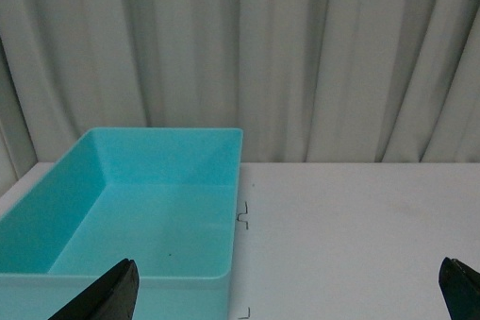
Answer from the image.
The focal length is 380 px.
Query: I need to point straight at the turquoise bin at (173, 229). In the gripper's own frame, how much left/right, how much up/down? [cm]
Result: left 11.6cm and down 25.4cm
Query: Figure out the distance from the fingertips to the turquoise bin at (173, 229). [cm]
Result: 44.8cm
